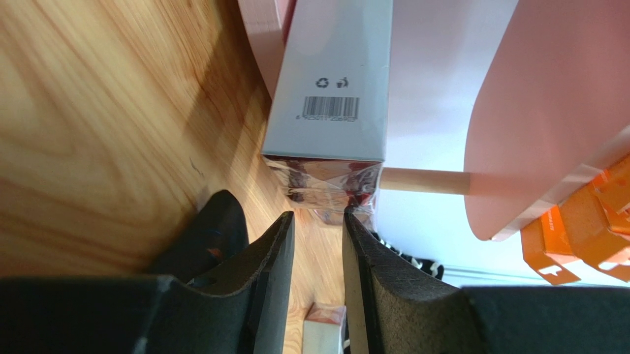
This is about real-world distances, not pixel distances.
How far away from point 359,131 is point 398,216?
2.469 ft

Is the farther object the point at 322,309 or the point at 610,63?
the point at 322,309

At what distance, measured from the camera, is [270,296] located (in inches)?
2.82

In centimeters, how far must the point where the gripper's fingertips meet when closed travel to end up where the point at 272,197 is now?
7.3

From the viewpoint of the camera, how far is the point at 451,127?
1.708 feet

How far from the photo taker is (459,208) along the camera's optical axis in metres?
0.747

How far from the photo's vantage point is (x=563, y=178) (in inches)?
7.48

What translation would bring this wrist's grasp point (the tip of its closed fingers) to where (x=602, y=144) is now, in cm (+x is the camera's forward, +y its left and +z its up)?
(0.9, -14.2, 3.7)

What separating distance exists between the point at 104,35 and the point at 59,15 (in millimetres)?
12

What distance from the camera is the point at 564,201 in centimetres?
21.4

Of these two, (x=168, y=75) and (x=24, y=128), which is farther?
(x=168, y=75)

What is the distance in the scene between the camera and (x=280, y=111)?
11.4 cm

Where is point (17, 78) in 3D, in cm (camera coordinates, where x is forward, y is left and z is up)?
(6.2, 5.9, 2.0)

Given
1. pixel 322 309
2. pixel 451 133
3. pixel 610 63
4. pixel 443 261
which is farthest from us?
pixel 443 261

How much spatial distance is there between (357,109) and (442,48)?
0.355m

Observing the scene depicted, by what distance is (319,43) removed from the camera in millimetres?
124

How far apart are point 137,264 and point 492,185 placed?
31.4 cm

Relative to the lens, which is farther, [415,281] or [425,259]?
[425,259]

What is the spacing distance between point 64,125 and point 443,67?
1.451ft

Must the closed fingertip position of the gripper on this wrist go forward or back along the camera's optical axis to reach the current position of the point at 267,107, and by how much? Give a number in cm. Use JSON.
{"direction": "forward", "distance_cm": 4.3}

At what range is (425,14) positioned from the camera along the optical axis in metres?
0.366

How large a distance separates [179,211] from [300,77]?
6.6 cm

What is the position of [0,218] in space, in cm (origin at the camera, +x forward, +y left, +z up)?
(6.1, 6.1, -0.7)

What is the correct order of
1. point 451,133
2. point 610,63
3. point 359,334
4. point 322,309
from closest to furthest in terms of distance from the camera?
1. point 359,334
2. point 610,63
3. point 322,309
4. point 451,133

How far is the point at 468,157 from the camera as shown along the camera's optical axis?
0.413 metres

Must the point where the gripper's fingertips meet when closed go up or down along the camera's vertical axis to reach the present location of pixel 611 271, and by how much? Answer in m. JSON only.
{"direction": "down", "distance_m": 0.036}

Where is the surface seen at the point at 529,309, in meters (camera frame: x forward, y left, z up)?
(0.032, -0.021, -0.013)
